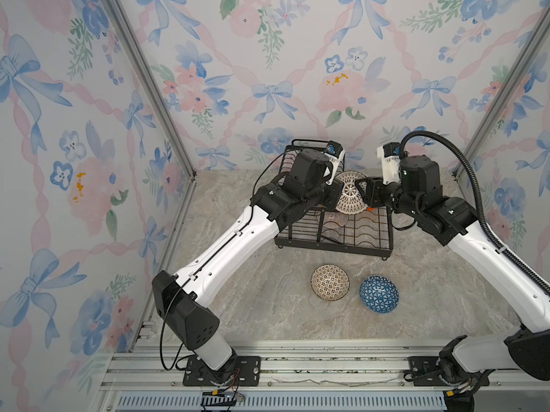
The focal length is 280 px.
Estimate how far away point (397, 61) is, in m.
0.905
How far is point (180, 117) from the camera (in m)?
1.047
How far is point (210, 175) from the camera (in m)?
1.230
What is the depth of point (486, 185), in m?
1.090
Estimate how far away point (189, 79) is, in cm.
93.9
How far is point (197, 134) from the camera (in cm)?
111.2
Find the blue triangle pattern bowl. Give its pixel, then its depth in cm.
(378, 293), 88.3 cm
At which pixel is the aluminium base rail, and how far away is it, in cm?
(266, 378), 74.4 cm
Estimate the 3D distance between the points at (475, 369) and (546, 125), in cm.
70.9
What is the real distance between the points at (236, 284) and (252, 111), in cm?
61.7
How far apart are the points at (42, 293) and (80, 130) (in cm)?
36.6
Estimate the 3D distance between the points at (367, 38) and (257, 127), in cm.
49.3
